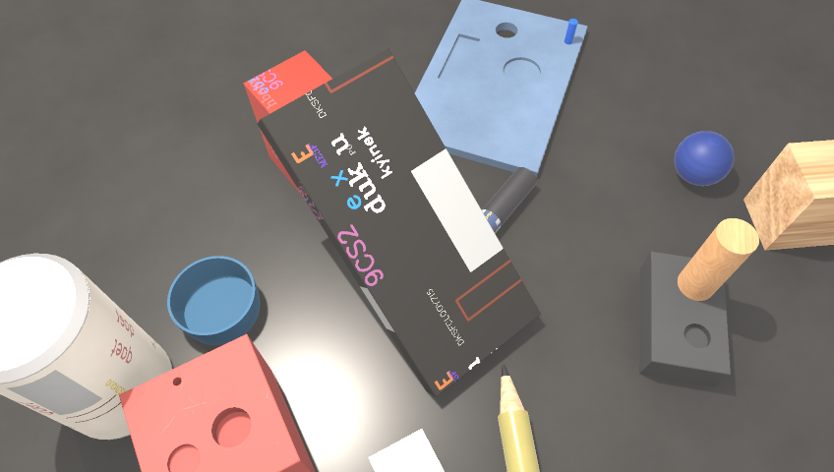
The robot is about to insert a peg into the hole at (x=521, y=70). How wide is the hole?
3.1 centimeters.
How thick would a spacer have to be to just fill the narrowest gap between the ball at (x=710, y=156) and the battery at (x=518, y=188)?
10.2 centimeters.
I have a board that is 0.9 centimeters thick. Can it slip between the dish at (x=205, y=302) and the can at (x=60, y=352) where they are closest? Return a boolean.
True
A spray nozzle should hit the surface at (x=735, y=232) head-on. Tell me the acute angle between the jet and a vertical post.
0 degrees.
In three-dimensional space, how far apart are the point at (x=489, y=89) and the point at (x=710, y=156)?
17.5 centimeters.
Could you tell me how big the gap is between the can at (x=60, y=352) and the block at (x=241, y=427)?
0.5 centimeters.
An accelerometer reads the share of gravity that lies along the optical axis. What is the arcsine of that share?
60 degrees.
